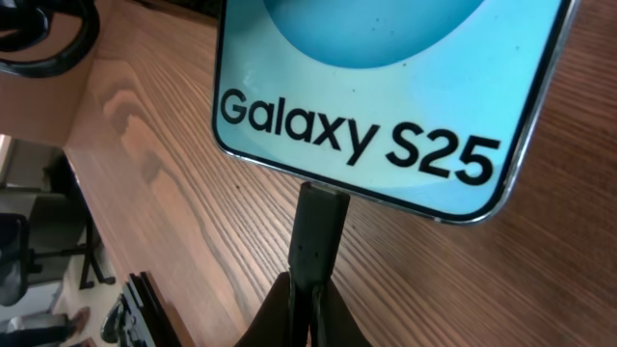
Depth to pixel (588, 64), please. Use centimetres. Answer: Roughly 15.8 cm.
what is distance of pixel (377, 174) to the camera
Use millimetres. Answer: Roughly 64 mm.
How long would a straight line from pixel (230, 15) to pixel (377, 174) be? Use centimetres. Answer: Roughly 5.1 cm.
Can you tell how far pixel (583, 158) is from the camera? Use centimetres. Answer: Roughly 15.6 cm.
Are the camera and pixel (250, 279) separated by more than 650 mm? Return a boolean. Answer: False
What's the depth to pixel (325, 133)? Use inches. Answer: Roughly 2.7 in.
